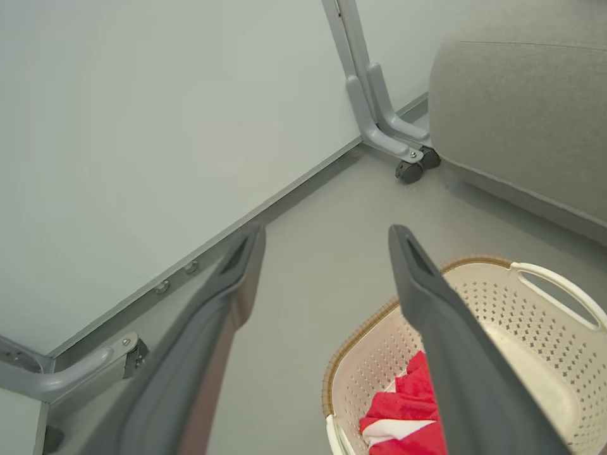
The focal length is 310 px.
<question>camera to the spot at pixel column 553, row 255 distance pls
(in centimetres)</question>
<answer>Its depth is about 49.6 centimetres.</answer>
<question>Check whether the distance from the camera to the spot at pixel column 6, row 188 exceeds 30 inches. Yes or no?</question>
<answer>no</answer>
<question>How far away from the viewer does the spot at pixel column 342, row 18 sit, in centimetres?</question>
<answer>66.6 centimetres from the camera.</answer>
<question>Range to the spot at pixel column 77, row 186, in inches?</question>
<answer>23.0 inches or so.</answer>
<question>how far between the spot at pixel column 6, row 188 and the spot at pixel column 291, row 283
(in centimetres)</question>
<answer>I'd say 54.5 centimetres.</answer>
